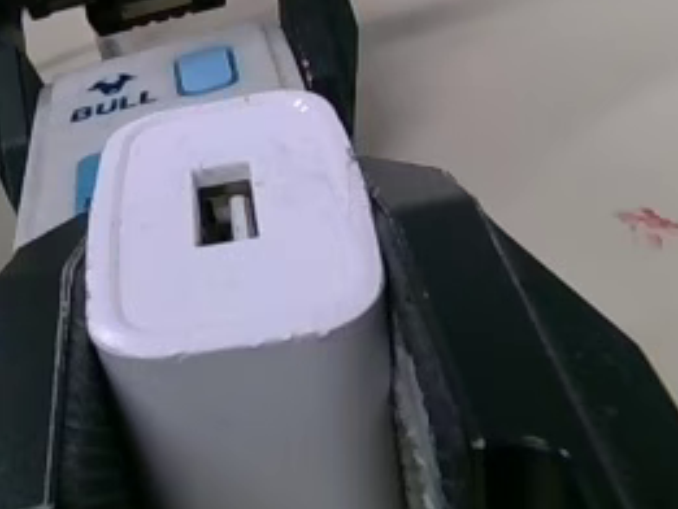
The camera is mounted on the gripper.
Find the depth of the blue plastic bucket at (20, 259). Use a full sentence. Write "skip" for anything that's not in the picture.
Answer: skip
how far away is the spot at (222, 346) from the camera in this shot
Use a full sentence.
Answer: The picture puts the spot at (222, 346) at a depth of 69 mm.
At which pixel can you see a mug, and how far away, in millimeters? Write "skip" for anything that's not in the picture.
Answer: skip
